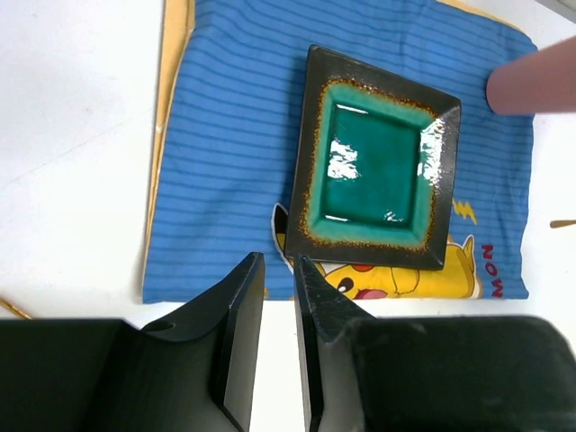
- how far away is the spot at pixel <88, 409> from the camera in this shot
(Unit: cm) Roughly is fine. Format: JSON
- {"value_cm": 3}
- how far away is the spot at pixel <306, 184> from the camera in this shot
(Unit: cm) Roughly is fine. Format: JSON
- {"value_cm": 34}
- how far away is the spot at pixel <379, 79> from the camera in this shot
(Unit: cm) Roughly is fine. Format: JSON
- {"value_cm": 37}
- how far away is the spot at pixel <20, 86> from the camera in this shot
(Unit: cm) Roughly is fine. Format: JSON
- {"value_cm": 27}
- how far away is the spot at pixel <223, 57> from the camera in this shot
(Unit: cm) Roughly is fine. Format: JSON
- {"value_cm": 32}
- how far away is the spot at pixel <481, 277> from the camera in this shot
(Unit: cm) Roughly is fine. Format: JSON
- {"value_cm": 44}
